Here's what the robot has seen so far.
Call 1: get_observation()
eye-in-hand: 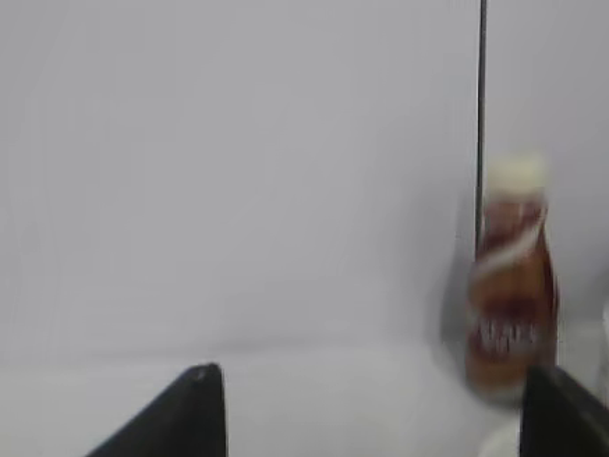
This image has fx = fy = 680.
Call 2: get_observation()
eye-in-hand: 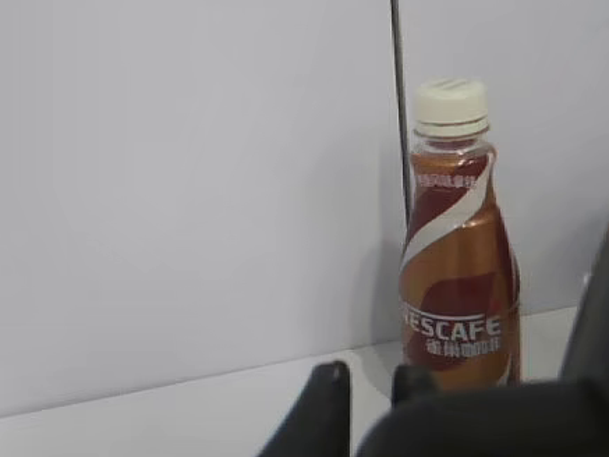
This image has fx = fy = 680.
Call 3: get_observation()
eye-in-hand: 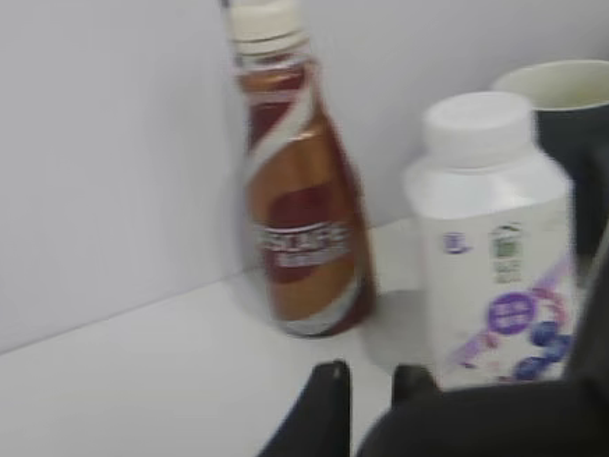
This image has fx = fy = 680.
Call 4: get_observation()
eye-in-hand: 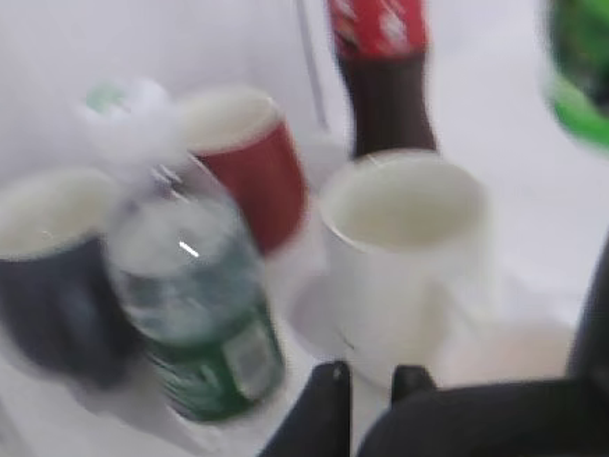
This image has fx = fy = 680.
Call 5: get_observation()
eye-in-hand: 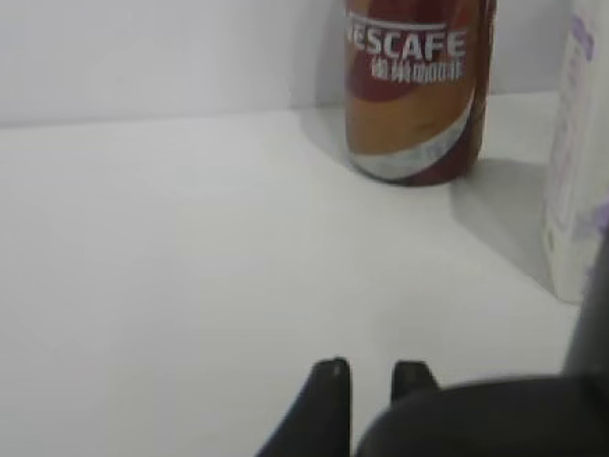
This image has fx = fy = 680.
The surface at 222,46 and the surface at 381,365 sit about 19 cm from each other.
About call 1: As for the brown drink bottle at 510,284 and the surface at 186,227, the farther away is the surface at 186,227.
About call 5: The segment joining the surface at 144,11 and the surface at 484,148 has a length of 16 cm.
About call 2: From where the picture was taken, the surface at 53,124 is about 33 cm away.
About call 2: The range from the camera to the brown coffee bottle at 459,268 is 29 cm.
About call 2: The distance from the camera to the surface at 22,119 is 33 cm.
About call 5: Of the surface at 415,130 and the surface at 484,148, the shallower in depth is the surface at 415,130.
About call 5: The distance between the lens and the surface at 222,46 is 32 cm.
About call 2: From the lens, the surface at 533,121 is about 37 cm away.
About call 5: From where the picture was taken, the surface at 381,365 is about 18 cm away.
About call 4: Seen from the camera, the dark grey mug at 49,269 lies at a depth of 34 cm.
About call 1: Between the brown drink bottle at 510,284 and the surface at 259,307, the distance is 18 cm.
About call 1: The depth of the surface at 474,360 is 43 cm.
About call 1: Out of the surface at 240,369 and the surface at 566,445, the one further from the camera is the surface at 240,369.
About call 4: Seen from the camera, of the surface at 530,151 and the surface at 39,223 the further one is the surface at 530,151.
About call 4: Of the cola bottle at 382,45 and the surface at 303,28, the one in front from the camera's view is the cola bottle at 382,45.
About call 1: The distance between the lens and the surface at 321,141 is 45 cm.
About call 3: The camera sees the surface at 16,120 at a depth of 35 cm.
